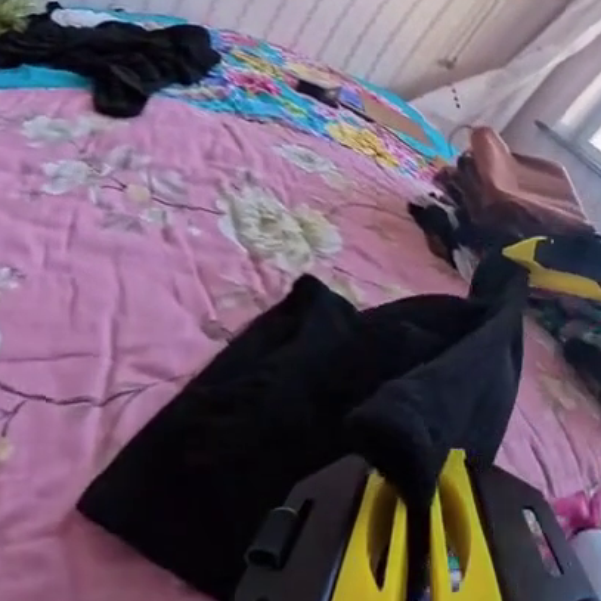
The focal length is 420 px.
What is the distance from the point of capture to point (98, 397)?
0.851ft

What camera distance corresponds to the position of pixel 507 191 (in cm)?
56.1

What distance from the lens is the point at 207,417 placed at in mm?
261

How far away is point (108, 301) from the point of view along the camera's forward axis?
13.00 inches

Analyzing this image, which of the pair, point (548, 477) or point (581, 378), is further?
point (581, 378)

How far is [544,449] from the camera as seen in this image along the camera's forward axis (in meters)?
0.379

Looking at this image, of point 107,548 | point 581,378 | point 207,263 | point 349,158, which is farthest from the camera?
point 349,158

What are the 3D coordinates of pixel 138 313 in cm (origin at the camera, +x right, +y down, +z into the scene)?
(-13.0, 0.4, 33.3)

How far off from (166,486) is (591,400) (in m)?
0.593

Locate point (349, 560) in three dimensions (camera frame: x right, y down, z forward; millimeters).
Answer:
(8, 51, 71)

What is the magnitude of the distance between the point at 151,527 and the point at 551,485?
0.391 metres

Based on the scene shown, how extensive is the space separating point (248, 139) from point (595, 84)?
171.5 centimetres

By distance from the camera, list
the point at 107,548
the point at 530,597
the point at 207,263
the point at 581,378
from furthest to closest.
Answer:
1. the point at 581,378
2. the point at 207,263
3. the point at 107,548
4. the point at 530,597

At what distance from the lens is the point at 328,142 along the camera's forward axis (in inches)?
33.75

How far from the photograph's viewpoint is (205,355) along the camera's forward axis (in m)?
0.324

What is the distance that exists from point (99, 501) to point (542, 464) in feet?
1.354

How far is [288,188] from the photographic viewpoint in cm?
60.2

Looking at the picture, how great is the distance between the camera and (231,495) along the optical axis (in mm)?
224

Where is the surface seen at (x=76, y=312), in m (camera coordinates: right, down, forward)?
(-0.172, -0.002, 0.308)

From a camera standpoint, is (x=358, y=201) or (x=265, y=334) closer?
(x=265, y=334)

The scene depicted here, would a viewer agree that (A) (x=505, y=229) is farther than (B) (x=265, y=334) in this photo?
Yes

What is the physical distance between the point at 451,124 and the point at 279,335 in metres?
1.792

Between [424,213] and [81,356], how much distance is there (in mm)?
589
